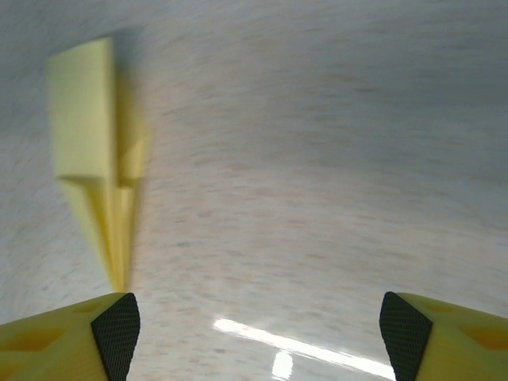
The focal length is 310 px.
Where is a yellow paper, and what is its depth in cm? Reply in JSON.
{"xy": [99, 134], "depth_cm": 24.1}
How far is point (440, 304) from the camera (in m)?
0.080
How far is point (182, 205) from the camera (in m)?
0.216
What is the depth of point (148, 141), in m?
0.227
